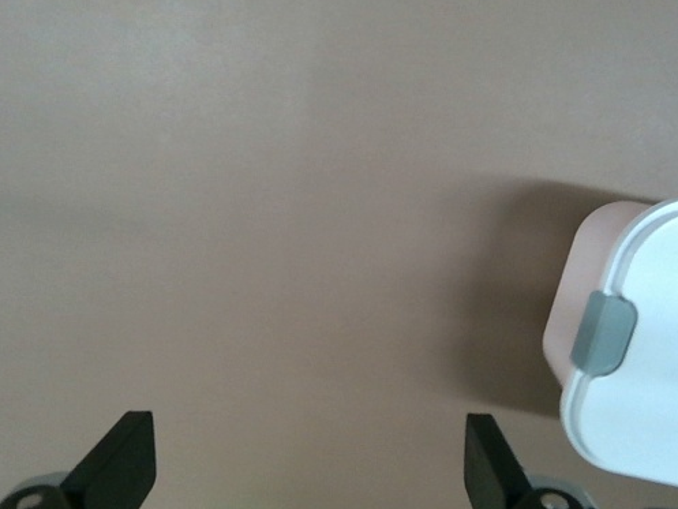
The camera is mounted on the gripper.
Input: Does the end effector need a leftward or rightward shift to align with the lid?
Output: right
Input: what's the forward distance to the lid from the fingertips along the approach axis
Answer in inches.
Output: 10
